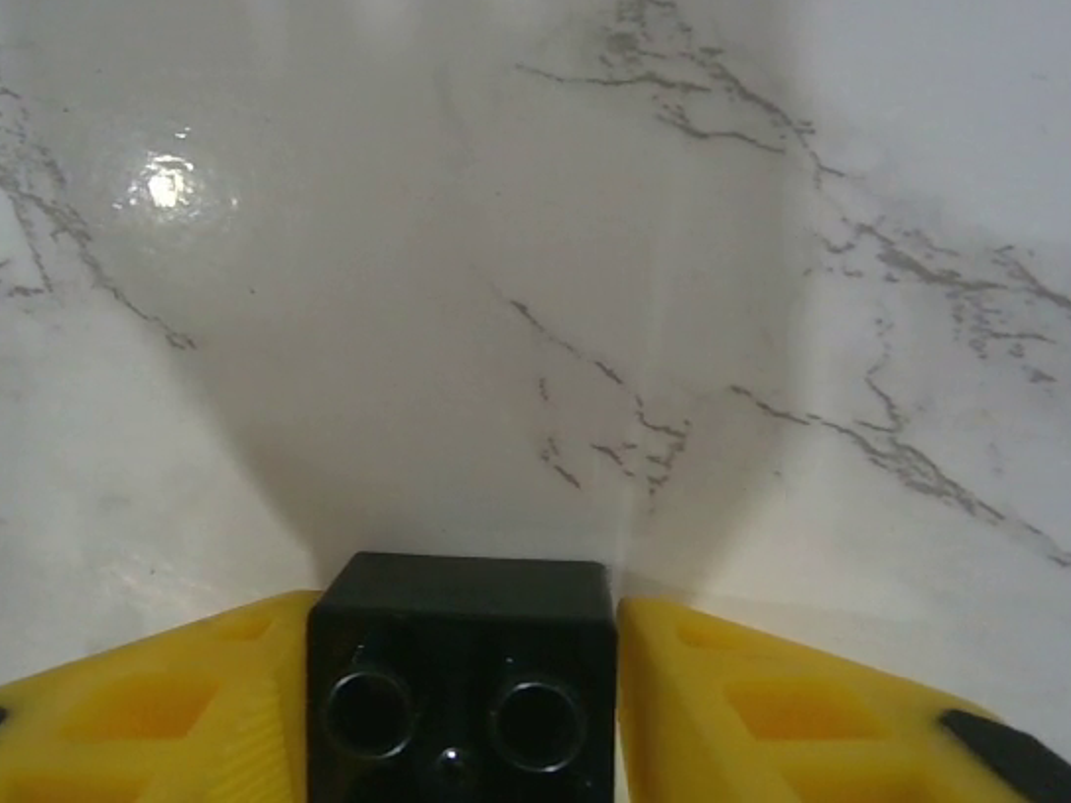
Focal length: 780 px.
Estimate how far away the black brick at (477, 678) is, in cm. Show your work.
Actual span ≈ 3.2 cm
Edges: (308, 678), (615, 678)
Span in the image = 615 - 308 = 307 px
Distance = focal length * actual span / span in the image = 780 * 3.2 / 307 = 8.1 cm
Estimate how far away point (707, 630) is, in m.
0.08
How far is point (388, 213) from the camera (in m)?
0.10
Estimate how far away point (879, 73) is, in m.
0.09
